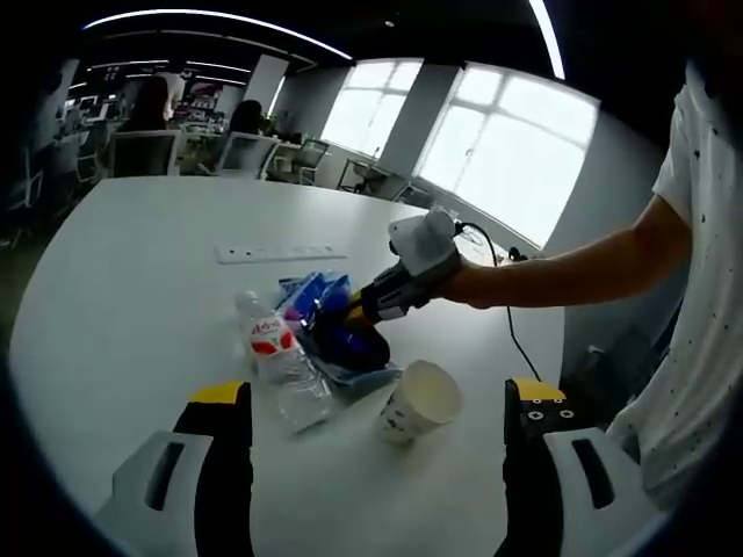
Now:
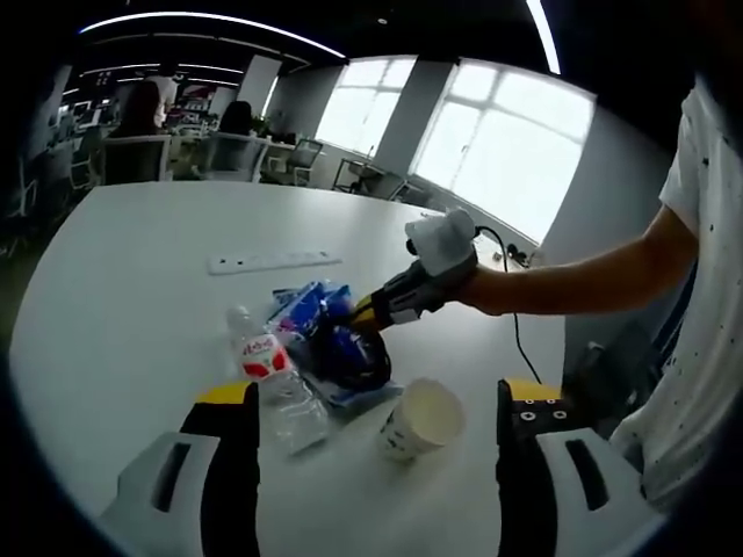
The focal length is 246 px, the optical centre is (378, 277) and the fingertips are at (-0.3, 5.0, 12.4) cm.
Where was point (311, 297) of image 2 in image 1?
[312, 287]
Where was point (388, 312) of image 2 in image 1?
[376, 310]
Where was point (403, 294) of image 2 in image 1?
[388, 292]
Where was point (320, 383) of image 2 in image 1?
[325, 364]
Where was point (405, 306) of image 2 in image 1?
[392, 304]
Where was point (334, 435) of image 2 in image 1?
[338, 414]
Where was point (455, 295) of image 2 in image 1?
[437, 292]
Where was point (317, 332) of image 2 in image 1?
[315, 325]
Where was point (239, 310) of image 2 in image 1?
[248, 294]
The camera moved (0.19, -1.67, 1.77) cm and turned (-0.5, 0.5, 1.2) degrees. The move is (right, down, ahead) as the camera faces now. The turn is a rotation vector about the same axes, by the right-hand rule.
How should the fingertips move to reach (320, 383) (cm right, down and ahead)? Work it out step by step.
Match in image 1: (325, 364)
Lens distortion: too large to triangulate
Depth by eye ≈ 24.8 cm
Right of the camera ≈ -6.3 cm
Down from the camera ≈ 11.7 cm
Offset = (right, down, depth) − fingertips = (-6.3, 11.7, 24.8) − (-0.3, 5.0, 12.4) = (-6.0, 6.7, 12.4) cm
Between the fingers? no
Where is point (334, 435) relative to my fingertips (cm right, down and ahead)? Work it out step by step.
Match in image 1: (338, 414)
Lens distortion: too large to triangulate
Depth by eye ≈ 21.5 cm
Right of the camera ≈ -4.5 cm
Down from the camera ≈ 16.6 cm
Offset = (right, down, depth) − fingertips = (-4.5, 16.6, 21.5) − (-0.3, 5.0, 12.4) = (-4.2, 11.6, 9.1) cm
Between the fingers? no
